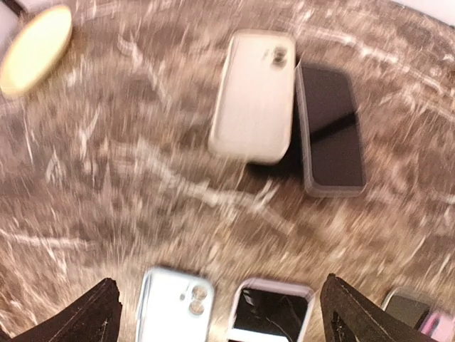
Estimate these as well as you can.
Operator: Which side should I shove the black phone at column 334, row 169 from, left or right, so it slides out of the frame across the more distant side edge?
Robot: Right.
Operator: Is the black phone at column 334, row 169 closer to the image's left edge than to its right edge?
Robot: No.
